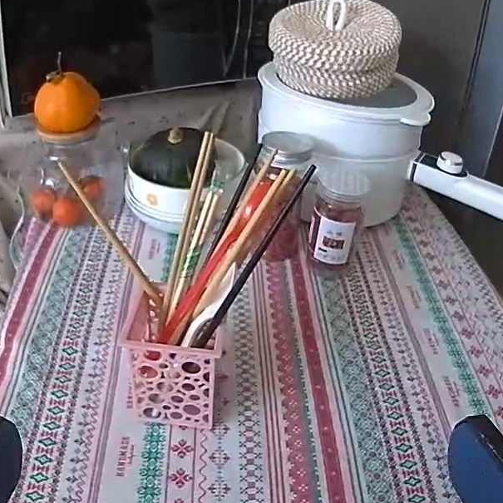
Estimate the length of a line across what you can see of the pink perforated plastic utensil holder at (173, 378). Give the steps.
Physical span ≈ 7.2 cm
Edge pixels: (125, 357), (216, 367)
Span in pixels = √((216 − 125)² + (367 − 357)²) = 92 px
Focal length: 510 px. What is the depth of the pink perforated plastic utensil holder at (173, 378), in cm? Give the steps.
Distance from the camera = focal length × physical span / span in pixels = 510 × 7.2 / 92 = 39.9 cm
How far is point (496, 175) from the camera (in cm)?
76.9
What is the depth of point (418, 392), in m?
0.479
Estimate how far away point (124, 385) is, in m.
0.468
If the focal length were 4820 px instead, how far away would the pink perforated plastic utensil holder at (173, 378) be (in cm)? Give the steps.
Distance from the camera = focal length × physical span / span in pixels = 4820 × 7.2 / 92 = 377.2 cm
